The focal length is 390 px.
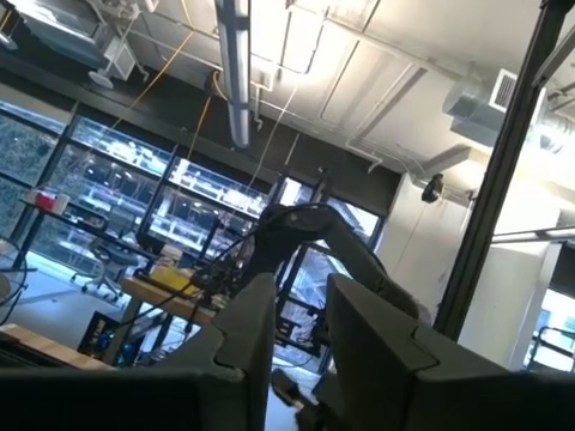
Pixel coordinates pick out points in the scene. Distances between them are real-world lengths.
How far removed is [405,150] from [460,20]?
6.295 ft

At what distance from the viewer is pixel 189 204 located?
4.505 metres

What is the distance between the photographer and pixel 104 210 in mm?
4370

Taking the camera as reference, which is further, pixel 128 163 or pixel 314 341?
pixel 128 163

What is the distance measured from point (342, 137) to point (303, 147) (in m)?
0.478

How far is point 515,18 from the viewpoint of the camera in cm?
238.2

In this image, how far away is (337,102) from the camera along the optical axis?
13.260 feet

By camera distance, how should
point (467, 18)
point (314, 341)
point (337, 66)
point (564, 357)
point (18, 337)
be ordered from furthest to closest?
1. point (564, 357)
2. point (337, 66)
3. point (467, 18)
4. point (314, 341)
5. point (18, 337)

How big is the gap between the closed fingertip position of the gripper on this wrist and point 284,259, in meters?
0.537

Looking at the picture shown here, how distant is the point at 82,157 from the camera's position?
4.449 m

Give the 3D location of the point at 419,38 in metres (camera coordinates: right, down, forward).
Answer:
(0.948, -1.271, 2.828)

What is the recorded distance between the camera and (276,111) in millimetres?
4647

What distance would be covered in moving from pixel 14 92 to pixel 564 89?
5490 millimetres

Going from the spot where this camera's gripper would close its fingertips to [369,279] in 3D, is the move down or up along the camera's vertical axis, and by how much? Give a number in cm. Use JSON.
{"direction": "down", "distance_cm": 6.5}

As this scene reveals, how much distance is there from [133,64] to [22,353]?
4695 mm

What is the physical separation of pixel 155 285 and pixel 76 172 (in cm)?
307.3

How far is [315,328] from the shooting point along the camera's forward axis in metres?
2.160

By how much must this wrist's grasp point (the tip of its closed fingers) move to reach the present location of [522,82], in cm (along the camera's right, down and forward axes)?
(43.6, -27.1, 63.4)

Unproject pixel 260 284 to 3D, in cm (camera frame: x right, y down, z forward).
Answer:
(-0.7, 1.7, 9.4)

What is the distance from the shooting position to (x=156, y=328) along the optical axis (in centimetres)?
290.6

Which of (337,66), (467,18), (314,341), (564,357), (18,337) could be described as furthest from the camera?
(564,357)

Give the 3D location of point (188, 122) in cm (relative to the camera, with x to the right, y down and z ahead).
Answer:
(-119.3, -111.7, 462.5)

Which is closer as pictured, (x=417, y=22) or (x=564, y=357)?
(x=417, y=22)

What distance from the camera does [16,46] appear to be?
4.489 metres

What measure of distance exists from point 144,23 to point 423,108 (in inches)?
116.06

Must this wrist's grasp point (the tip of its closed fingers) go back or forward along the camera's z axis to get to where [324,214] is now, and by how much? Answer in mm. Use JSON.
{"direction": "forward", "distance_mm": 486}
